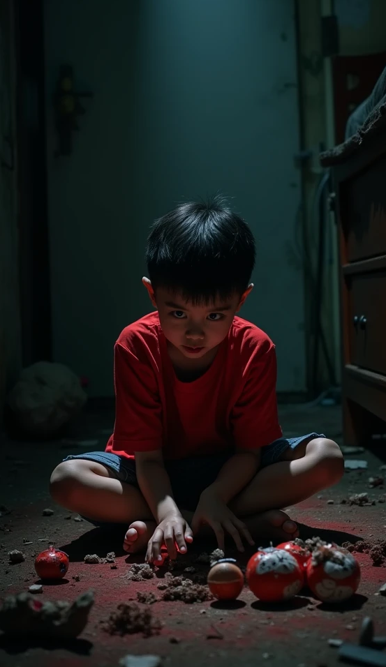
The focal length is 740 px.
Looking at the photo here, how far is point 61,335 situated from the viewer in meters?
4.28

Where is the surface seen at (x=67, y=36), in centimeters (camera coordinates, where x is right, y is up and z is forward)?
(-71, 168, 418)

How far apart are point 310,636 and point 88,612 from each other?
34cm

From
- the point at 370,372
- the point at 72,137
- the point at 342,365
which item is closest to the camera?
the point at 370,372

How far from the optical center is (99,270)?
4.28 metres

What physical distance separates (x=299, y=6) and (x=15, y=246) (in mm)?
2112

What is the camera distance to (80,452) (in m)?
2.96

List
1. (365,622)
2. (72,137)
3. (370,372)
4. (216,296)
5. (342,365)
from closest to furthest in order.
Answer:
(365,622)
(216,296)
(370,372)
(342,365)
(72,137)

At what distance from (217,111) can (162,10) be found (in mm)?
633

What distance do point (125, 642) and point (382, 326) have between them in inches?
56.9

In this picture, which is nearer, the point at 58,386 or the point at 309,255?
the point at 58,386

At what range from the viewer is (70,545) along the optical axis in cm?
175

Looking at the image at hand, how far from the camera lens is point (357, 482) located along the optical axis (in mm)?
2329

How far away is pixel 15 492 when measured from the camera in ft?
7.69

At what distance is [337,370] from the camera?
4.33m

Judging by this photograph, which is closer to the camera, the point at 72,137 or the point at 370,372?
the point at 370,372

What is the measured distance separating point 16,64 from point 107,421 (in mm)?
1953

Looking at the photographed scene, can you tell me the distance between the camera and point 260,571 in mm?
1242

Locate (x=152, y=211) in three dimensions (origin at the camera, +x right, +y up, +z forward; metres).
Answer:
(-0.23, 0.71, 4.28)

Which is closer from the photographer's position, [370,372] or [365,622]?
[365,622]

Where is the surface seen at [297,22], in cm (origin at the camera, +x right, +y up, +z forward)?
(59, 177, 421)

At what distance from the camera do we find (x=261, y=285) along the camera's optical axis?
431cm

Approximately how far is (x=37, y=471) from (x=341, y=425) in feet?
4.74
